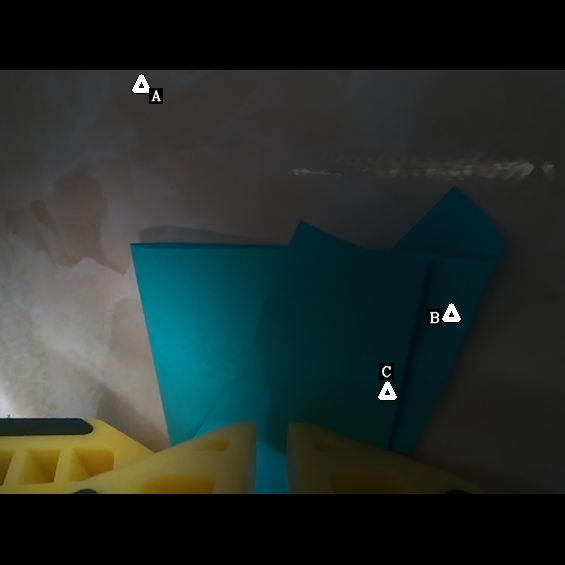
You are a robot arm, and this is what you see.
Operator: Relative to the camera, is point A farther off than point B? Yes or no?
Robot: yes
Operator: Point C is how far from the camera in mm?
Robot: 75 mm
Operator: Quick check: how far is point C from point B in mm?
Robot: 18 mm
